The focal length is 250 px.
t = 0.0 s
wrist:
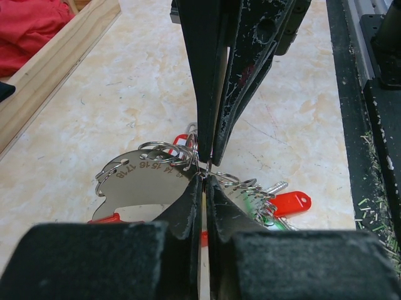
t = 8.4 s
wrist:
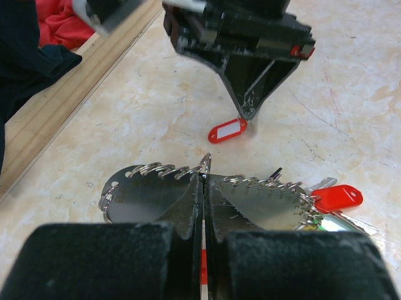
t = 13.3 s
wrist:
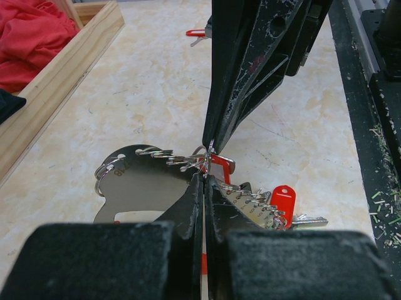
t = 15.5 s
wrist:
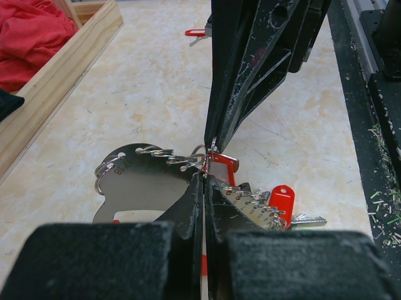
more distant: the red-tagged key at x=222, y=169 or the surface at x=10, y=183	surface at x=10, y=183
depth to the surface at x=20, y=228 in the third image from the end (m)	0.264
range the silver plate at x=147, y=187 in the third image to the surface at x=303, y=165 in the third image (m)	0.182
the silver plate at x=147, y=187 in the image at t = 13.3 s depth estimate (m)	0.147
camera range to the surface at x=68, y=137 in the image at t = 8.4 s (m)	0.328
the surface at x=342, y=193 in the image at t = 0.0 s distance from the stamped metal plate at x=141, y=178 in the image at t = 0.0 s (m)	0.206
